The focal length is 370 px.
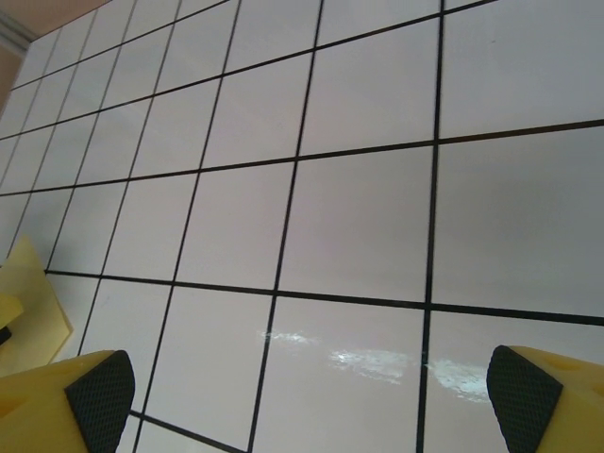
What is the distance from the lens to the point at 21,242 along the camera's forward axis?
450 mm

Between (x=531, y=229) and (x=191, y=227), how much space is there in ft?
0.797

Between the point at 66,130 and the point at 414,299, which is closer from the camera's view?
the point at 414,299

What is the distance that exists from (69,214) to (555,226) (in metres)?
0.451

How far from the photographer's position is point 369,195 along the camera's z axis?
23.9 centimetres

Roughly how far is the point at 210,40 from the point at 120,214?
7.86 inches

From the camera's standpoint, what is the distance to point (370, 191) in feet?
0.788

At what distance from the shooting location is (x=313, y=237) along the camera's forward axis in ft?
0.821

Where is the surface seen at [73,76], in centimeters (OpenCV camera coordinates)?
(-32.4, -21.8, 52.3)

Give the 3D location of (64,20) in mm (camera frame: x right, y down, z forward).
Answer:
(-389, -345, 606)

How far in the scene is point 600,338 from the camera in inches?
6.42

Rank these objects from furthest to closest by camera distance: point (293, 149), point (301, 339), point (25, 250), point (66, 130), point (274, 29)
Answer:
point (66, 130) → point (25, 250) → point (274, 29) → point (293, 149) → point (301, 339)

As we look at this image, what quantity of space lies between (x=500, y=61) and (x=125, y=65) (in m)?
0.420

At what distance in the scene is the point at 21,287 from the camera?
41.8cm

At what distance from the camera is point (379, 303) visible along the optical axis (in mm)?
216

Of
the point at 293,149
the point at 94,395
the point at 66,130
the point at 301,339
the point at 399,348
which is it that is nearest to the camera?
the point at 94,395

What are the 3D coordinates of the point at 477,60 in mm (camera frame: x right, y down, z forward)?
(110, -106, 232)

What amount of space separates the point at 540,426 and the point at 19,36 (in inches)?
35.43

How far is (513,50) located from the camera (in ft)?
0.729

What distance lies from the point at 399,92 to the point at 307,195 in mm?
94

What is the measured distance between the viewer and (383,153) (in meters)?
0.244

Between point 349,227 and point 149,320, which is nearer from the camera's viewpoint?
point 349,227
